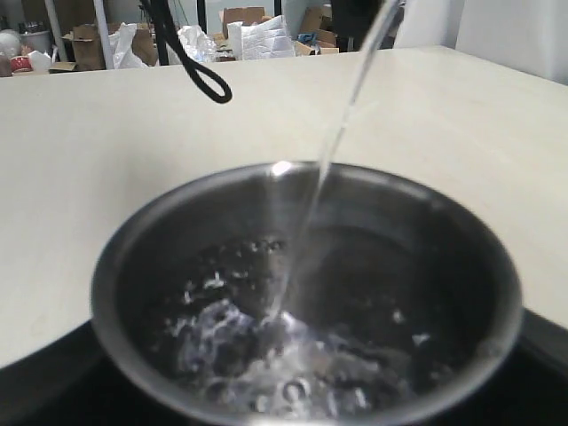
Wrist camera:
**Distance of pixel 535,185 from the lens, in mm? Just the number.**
267

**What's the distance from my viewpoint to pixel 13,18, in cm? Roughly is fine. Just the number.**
218

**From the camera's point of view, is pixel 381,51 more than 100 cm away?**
No.

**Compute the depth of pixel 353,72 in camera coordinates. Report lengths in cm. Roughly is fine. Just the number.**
51

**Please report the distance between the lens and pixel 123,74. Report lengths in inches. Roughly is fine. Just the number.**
20

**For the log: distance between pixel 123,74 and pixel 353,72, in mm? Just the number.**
264

